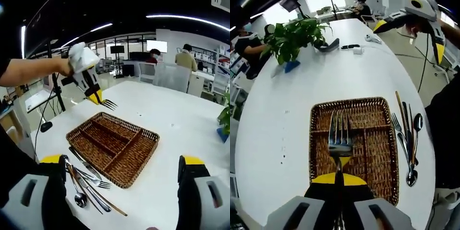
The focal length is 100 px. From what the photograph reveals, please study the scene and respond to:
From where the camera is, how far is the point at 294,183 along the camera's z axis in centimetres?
27.9

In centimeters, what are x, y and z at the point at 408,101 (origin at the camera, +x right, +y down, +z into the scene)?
(25.4, -5.9, 35.0)

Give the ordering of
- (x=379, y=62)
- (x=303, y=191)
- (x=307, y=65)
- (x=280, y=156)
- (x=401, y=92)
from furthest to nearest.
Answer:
(x=307, y=65) > (x=379, y=62) > (x=401, y=92) > (x=280, y=156) > (x=303, y=191)

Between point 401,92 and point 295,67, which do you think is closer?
point 401,92

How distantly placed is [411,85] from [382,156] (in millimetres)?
345

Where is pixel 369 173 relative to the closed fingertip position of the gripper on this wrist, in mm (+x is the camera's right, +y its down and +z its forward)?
(86, 113, 144)

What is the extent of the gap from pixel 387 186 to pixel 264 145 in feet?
1.79

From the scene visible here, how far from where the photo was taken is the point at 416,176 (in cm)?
23.0

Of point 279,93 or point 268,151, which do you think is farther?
point 279,93

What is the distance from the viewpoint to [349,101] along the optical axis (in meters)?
0.34

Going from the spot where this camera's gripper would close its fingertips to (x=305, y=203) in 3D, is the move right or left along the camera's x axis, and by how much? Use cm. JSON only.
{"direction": "left", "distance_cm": 1.7}

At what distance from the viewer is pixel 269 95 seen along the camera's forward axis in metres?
0.49

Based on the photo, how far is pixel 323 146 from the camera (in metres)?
0.32

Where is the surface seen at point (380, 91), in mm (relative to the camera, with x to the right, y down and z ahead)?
(144, -98, 385)

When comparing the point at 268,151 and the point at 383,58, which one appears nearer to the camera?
the point at 268,151

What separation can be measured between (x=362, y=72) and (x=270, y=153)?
0.56 m

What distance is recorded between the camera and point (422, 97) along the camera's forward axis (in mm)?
1135

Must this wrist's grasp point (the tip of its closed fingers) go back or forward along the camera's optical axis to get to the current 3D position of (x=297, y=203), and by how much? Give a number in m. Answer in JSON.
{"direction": "back", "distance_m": 0.076}

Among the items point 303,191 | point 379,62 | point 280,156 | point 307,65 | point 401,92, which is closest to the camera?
point 303,191

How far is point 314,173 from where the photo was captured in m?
0.27

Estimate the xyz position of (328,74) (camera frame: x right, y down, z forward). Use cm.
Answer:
(-7.8, -19.9, 46.4)

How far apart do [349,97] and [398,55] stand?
6.306ft

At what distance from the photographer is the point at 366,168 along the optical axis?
0.885 ft

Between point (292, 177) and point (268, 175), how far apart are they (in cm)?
15.0

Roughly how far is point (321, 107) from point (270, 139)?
0.965 feet

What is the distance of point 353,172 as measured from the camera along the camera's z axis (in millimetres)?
271

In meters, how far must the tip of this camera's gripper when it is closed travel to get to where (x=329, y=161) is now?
0.20
